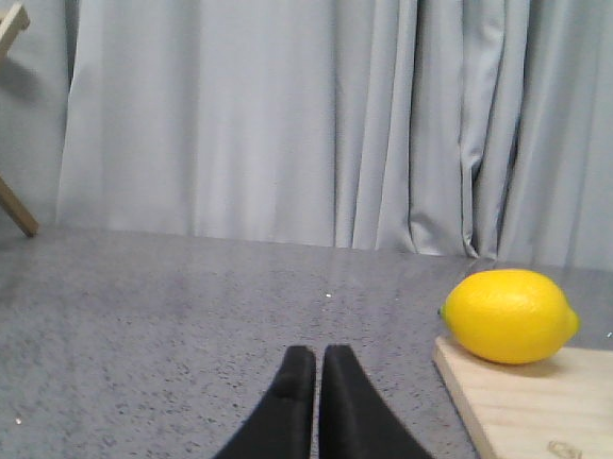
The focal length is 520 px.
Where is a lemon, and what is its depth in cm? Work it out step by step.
Location: (509, 316)
Edge pixels: (473, 352), (548, 277)
Size in the image = sqrt((548 - 473)^2 + (352 - 277)^2) = 106 px
Physical size: about 7.4 cm
Depth = focal length * physical size / size in the image = 520 * 7.4 / 106 = 36.3 cm
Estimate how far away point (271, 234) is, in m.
0.726
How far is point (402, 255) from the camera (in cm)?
72.1
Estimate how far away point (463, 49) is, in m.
0.666
